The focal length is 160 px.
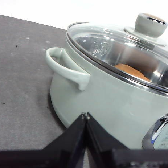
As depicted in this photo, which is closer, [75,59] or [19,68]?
[75,59]

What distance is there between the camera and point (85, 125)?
0.110 m

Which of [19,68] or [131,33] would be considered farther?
[19,68]

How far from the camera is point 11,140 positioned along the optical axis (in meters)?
0.235

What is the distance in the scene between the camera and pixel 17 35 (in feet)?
1.768

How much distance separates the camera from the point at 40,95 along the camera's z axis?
1.083ft

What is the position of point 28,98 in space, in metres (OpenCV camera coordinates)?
(-0.105, 0.028, 0.313)

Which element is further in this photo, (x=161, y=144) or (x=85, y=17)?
(x=85, y=17)

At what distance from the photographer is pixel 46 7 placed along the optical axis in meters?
0.686

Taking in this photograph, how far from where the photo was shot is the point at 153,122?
202mm

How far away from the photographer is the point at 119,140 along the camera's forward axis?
0.219 metres

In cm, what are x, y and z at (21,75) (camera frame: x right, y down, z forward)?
(-13.8, -1.8, 36.4)

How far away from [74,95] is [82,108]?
0.020m

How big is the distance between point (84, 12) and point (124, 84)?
632 millimetres

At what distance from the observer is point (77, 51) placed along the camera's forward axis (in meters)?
0.214

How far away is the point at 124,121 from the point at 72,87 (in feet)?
0.265

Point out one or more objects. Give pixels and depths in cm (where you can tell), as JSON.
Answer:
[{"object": "lid", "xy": [130, 52]}, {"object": "steamer", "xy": [111, 102], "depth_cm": 20.0}, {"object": "orange-brown potato", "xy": [131, 72]}]

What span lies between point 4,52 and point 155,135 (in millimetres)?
392
